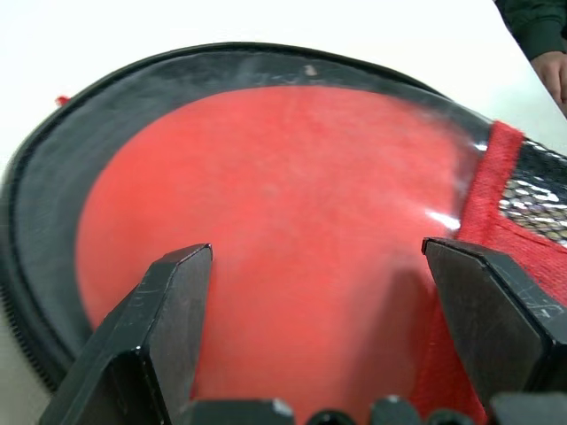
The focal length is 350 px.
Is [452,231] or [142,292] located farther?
[452,231]

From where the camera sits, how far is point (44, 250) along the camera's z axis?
0.312 feet

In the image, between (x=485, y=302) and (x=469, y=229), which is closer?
(x=485, y=302)

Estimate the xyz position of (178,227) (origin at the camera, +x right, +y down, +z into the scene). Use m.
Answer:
(-0.034, 0.004, 0.112)

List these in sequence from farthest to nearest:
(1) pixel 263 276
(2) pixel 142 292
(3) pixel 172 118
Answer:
(3) pixel 172 118 > (1) pixel 263 276 > (2) pixel 142 292

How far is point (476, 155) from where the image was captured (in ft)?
0.479

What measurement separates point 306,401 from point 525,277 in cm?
5.9

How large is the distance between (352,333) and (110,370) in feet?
0.213

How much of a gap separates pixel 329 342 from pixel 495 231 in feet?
0.239

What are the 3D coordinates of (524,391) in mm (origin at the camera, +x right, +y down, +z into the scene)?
(44, 32, 63)

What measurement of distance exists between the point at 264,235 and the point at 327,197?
2.8cm

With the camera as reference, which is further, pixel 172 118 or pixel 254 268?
pixel 172 118

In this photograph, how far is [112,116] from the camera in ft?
0.434

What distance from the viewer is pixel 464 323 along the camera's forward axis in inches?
3.22

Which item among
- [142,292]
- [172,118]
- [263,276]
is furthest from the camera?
[172,118]

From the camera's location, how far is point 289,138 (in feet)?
0.469

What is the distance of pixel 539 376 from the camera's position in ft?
0.197

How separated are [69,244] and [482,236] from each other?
0.132 metres

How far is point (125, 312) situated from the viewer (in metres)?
0.066

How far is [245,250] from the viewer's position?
11.0 cm

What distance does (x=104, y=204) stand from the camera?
0.111 metres

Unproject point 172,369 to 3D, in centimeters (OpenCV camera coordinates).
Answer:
(-2.1, 3.0, 6.7)

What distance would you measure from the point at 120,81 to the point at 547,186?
173 mm
